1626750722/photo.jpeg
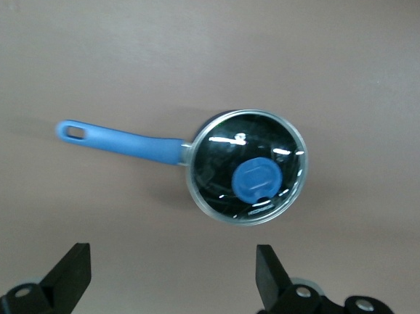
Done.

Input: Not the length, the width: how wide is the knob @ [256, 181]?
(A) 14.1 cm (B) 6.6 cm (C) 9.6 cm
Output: (B) 6.6 cm
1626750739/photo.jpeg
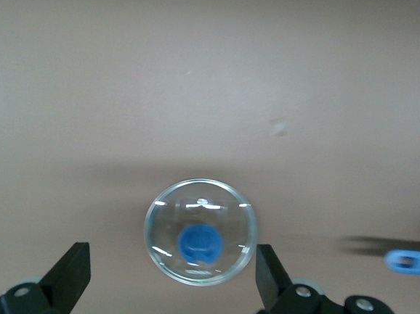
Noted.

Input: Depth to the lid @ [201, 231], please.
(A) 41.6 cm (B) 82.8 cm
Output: (A) 41.6 cm
